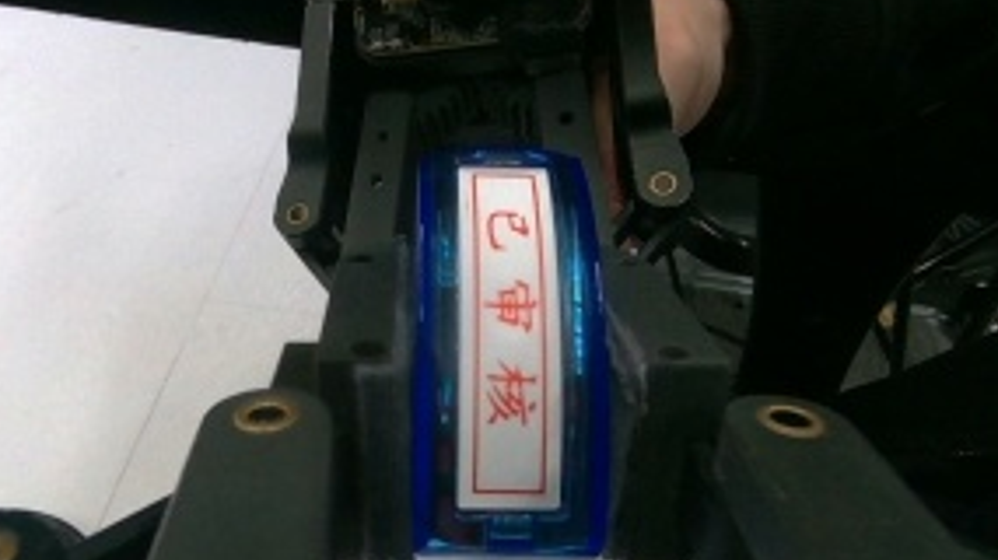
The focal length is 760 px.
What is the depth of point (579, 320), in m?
0.100
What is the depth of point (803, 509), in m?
0.066
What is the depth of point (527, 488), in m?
0.096
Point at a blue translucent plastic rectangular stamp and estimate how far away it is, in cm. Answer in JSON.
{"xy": [513, 355], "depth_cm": 9.7}
